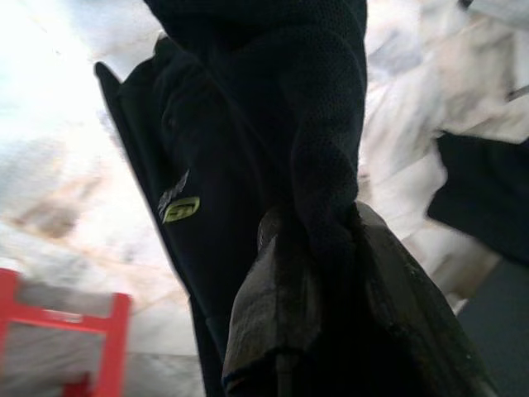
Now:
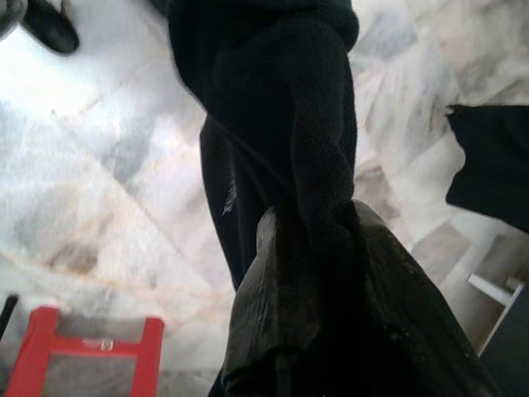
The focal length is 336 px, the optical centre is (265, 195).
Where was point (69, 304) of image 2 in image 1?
[32, 269]
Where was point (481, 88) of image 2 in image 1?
[462, 119]
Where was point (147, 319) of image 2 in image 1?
[115, 295]
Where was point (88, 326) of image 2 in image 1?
[48, 295]
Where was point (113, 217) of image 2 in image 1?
[101, 181]
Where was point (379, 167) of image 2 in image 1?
[366, 175]
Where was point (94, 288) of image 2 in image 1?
[64, 255]
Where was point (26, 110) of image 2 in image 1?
[26, 46]
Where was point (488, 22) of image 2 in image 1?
[480, 61]
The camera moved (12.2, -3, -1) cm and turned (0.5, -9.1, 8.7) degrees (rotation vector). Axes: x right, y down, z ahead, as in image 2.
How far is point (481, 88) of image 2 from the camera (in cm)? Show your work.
In image 1: (462, 119)
Lens distortion: small
Without the rotation = (462, 119) rotated by (-0.5, 9.1, -8.7) degrees = (525, 77)
Shift in x = 525 - 481 = 44 px
Pixels from centre = 525 - 265 = 260 px
Depth = (focal length · move right - pixels from centre · move ahead) / shift = (336 · 12.2 - 260 · (-1)) / 44 = (4099.2 - (-260)) / 44 = 4359.2 / 44 = 99.1 cm
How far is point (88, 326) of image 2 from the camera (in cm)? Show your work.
In image 1: (48, 295)
Lens distortion: small
Without the rotation = (48, 295) rotated by (-0.5, 9.1, -8.7) degrees = (132, 316)
Shift in x = 132 - 88 = 44 px
Pixels from centre = 132 - 265 = -133 px
Depth = (focal length · move right - pixels from centre · move ahead) / shift = (336 · 12.2 - (-133) · (-1)) / 44 = (4099.2 - 133) / 44 = 3966.2 / 44 = 90.1 cm
